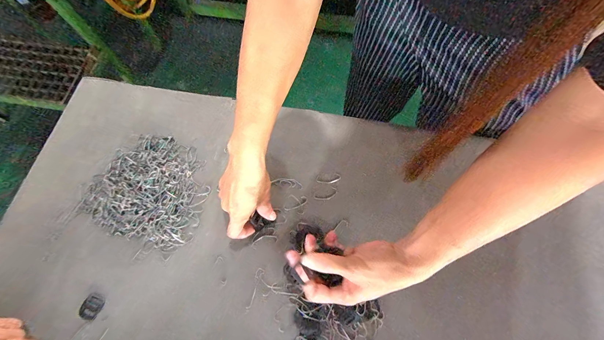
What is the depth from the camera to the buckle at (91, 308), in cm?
37.5
